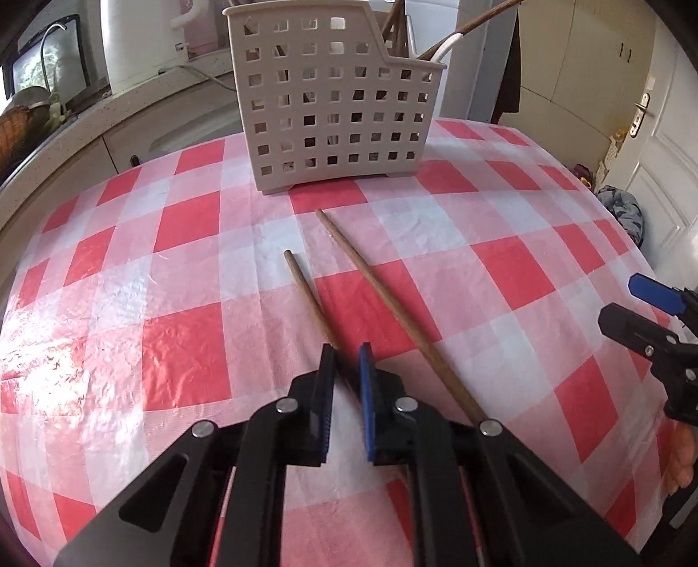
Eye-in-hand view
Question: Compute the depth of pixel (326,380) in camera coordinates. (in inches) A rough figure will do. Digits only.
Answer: 4

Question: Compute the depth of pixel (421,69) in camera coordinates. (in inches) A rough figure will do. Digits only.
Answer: 6

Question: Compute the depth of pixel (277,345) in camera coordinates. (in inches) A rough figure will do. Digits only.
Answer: 5

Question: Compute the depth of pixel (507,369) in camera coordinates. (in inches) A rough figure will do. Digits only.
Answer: 5

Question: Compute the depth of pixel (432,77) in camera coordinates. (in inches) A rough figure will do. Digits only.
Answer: 6

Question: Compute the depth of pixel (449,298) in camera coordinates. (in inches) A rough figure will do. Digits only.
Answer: 6

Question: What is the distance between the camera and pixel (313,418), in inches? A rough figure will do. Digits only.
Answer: 3

